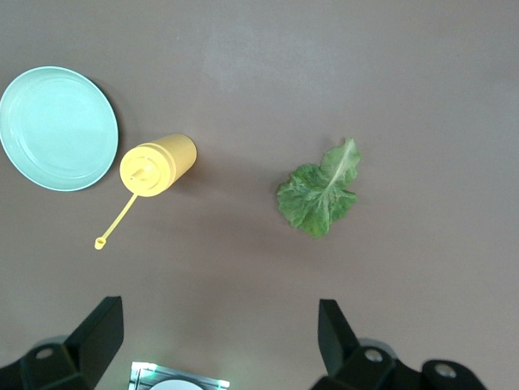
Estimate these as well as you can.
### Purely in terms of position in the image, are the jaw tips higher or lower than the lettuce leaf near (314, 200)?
Lower.

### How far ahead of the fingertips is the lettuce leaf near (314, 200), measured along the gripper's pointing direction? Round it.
About 38 cm.

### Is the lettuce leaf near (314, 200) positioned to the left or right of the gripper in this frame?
Right.

